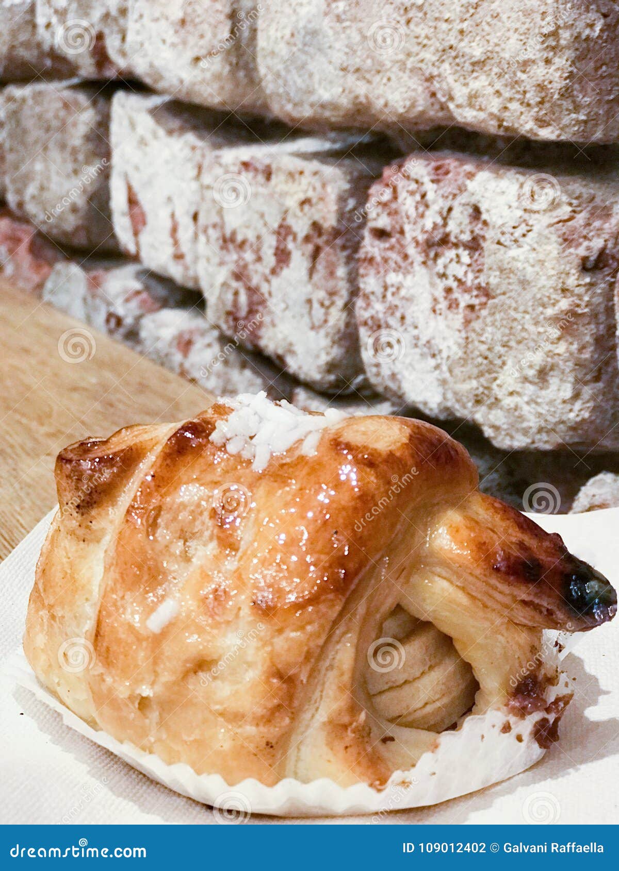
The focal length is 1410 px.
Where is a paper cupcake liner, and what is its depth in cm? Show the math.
Location: (323, 797)
Edge pixels: (10, 675), (528, 767)
Size in the image = sqrt((528 - 10)**2 + (767 - 675)**2) = 526 px
Real size ~ 8.5 cm
Distance = focal length * real size / size in the image = 1410 * 8.5 / 526 = 22.8 cm
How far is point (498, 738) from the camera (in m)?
0.232
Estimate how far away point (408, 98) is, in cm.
30.2
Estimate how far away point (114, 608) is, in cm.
23.4
